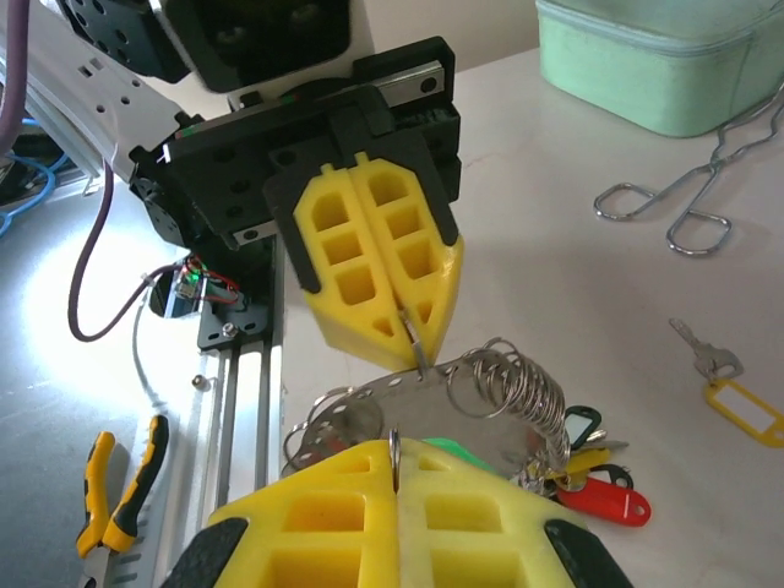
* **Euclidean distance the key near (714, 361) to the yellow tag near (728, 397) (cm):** 2.6
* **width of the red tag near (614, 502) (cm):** 1.9
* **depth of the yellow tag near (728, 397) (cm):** 29.2
